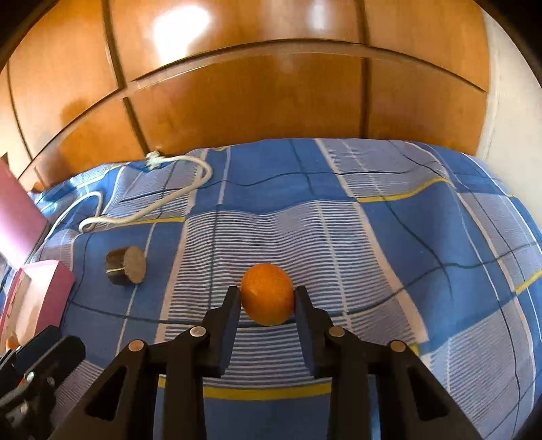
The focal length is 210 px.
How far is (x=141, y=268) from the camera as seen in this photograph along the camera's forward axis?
159mm

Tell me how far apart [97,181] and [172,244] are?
0.30m

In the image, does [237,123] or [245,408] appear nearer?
[245,408]

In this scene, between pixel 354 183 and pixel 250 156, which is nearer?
pixel 354 183

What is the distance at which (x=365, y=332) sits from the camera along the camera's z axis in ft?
0.36

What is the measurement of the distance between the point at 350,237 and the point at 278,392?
12.7 centimetres

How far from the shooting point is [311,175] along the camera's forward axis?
220mm

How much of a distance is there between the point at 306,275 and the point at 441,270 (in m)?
0.11

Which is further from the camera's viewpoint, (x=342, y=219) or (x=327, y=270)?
(x=342, y=219)

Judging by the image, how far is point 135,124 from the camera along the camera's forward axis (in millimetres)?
270

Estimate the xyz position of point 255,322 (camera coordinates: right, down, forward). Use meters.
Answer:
(-0.006, 0.052, 0.119)

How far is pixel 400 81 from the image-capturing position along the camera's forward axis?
22.1 cm

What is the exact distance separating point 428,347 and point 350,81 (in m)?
0.35

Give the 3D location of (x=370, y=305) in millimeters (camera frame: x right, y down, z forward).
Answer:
(70, 47, 123)

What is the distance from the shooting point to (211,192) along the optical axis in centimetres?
21.7

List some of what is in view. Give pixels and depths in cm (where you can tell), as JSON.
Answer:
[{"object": "blue checked cloth", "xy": [338, 236], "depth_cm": 16.3}, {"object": "orange", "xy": [267, 293], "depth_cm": 11.2}, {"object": "white wall", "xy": [508, 85]}]

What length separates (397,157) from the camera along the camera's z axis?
24.0 centimetres

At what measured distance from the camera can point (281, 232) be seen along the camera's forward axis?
0.570ft
